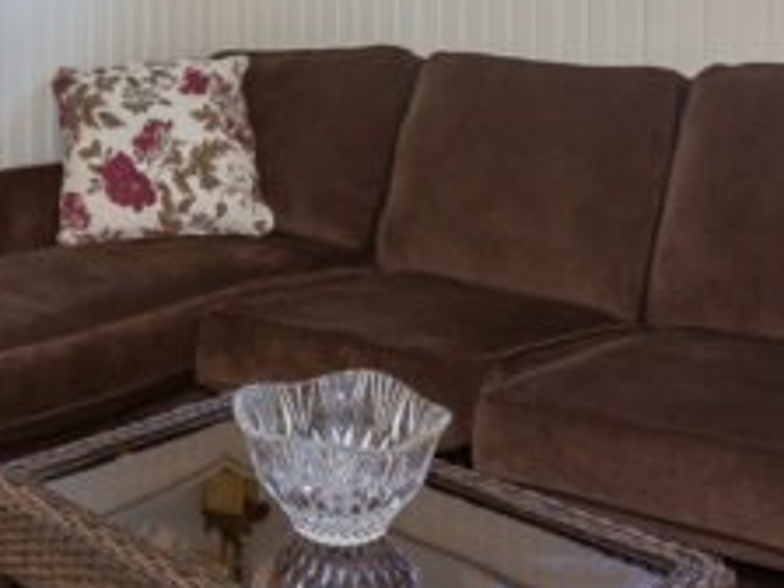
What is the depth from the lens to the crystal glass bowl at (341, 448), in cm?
141.0
